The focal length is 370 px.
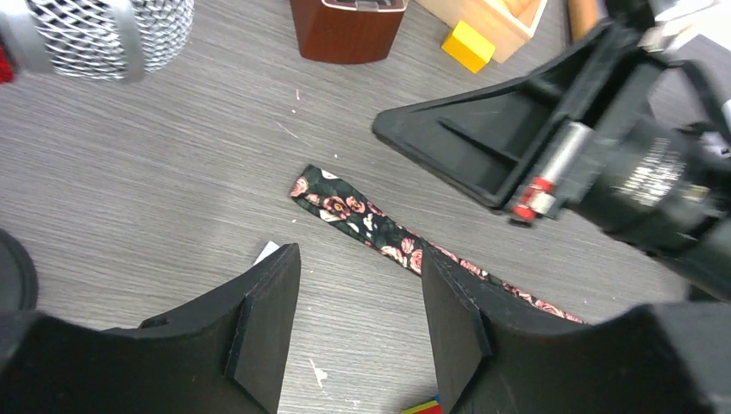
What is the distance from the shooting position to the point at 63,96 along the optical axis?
0.919 ft

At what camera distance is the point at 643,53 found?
15.4 cm

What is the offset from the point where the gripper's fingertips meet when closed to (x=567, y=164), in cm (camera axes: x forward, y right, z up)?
(1.3, 9.2, 3.7)

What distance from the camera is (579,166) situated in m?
0.158

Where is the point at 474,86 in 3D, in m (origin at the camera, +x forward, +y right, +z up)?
(0.419, 0.123, 0.137)

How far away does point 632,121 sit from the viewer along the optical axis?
0.508 feet

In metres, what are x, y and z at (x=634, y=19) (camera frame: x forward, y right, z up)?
(0.188, 0.138, 0.096)

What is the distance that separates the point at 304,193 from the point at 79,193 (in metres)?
0.165

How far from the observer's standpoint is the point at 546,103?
181 millimetres

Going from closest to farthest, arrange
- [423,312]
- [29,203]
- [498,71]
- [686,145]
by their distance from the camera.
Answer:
[686,145]
[29,203]
[423,312]
[498,71]

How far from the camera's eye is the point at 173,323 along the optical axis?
0.232 feet

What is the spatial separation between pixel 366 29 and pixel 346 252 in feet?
0.655

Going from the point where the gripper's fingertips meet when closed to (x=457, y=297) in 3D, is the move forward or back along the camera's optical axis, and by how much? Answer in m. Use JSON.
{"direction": "back", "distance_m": 0.058}

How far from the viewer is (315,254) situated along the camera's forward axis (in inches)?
12.62

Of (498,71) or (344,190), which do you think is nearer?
(344,190)

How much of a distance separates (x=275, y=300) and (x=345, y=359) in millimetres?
226

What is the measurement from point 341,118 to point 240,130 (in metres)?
0.094

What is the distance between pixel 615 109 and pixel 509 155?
0.152ft

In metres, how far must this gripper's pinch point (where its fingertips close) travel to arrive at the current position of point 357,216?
0.168

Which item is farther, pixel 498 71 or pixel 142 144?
pixel 498 71

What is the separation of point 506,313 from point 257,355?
0.059 meters

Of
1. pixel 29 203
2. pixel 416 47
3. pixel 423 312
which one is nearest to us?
pixel 29 203

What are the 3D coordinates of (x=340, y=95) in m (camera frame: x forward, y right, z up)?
(0.360, -0.025, 0.109)

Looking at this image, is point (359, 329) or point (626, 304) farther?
point (626, 304)

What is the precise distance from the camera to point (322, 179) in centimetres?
31.9

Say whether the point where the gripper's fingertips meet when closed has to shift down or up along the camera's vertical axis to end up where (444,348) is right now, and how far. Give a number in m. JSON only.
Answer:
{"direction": "down", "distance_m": 0.021}

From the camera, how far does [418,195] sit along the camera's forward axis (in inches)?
14.42
